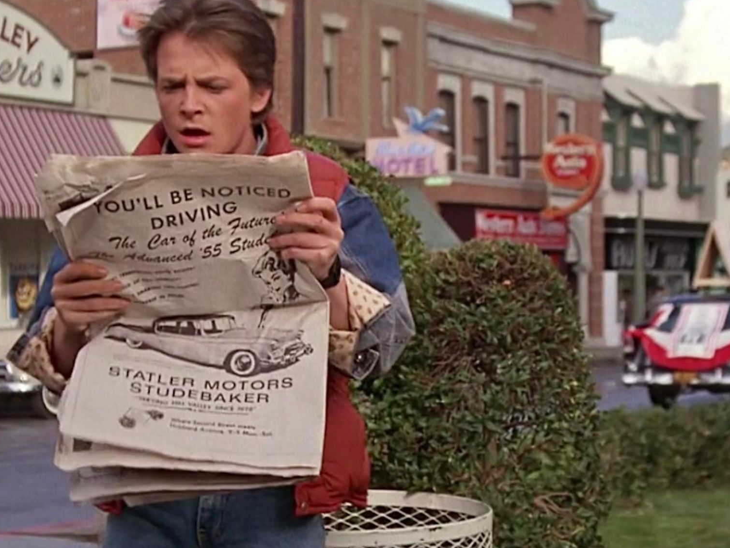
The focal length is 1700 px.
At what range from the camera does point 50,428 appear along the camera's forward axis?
18.9m

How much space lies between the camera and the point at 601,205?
148ft

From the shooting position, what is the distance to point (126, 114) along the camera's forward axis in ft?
98.3

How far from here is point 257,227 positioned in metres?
2.76

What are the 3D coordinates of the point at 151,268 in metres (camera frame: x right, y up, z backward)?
(-0.35, 0.01, -2.79)

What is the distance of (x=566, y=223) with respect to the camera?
4310 centimetres

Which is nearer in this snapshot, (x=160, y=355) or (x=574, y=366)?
(x=160, y=355)

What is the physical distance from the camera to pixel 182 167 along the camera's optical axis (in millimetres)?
2683

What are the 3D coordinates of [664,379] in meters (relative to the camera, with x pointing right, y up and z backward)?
(3.67, -1.30, -20.83)

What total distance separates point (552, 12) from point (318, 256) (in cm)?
4183

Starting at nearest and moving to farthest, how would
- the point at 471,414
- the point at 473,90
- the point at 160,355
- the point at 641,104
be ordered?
the point at 160,355 < the point at 471,414 < the point at 473,90 < the point at 641,104

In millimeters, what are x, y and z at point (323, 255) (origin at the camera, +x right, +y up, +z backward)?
(-67, 30, -2740)

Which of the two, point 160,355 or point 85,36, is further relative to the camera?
point 85,36

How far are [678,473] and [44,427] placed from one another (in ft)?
32.6

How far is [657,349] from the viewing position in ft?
68.7

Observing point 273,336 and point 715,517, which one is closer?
point 273,336

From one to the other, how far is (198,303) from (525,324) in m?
2.40

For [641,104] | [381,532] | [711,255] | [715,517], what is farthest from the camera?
[641,104]

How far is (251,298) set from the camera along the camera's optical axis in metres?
2.81

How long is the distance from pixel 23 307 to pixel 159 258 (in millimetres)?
25763

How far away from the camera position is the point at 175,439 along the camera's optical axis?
9.05ft

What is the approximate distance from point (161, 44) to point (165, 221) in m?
0.38

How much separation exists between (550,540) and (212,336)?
254 cm
